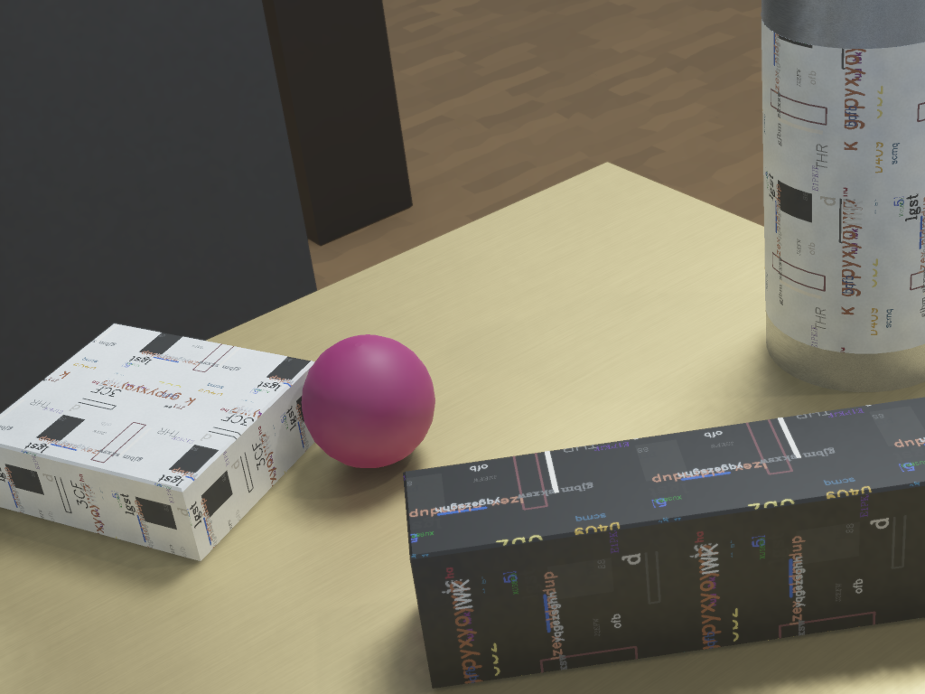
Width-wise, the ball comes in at 42 millimeters.
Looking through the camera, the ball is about 464 millimeters away.
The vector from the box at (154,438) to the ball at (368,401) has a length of 68 millimeters.
